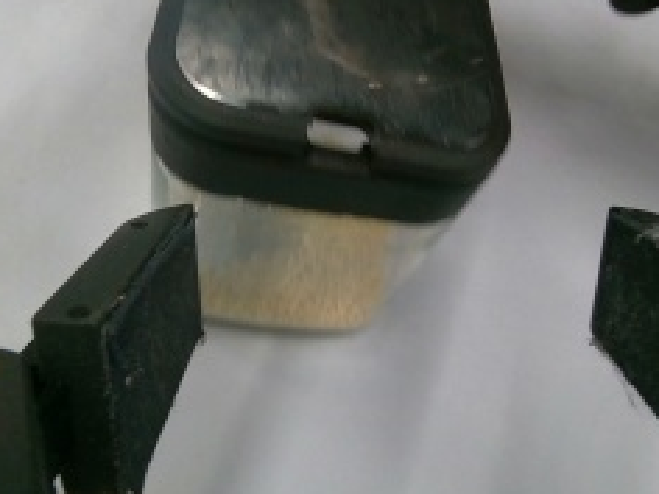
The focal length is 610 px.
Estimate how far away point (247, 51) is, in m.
0.12
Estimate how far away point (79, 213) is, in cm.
18.7
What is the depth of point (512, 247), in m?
0.22
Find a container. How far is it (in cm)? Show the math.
Pixel: (330, 121)
Edges: (152, 115), (506, 115)
Apparent span = 506 - 152 = 354 px
Actual span ≈ 7.4 cm
Distance = focal length * actual span / apparent span = 610 * 7.4 / 354 = 12.8 cm
